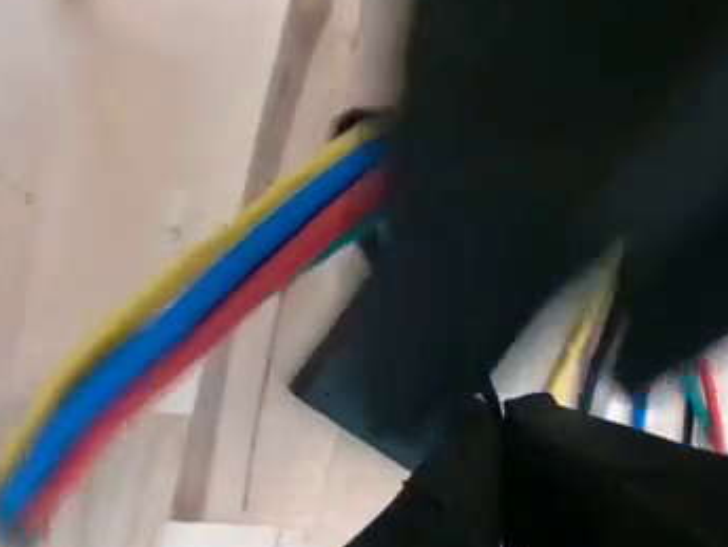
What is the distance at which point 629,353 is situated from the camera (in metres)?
0.12

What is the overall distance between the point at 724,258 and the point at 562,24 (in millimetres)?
66

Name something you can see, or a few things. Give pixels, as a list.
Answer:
- cables [180,357]

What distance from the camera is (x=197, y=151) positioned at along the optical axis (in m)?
0.19

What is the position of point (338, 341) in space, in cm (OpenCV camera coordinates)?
(-0.7, 2.1, 20.7)

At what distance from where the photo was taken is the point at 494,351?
0.07m

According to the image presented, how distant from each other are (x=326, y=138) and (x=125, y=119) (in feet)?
0.17

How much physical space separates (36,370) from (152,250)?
4.1cm

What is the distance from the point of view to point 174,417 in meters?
0.19

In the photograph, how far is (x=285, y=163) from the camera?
0.20 m

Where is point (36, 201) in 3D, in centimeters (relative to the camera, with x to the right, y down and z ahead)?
(-7.9, -1.7, 17.5)

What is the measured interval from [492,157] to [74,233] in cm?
14.1

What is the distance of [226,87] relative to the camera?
0.614 feet

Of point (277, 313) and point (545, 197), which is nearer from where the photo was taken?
point (545, 197)

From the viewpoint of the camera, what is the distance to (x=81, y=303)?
0.18 meters

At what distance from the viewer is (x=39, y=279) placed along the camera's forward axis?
6.97 inches

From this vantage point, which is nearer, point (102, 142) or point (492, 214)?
point (492, 214)

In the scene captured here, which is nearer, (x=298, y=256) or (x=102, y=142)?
(x=298, y=256)
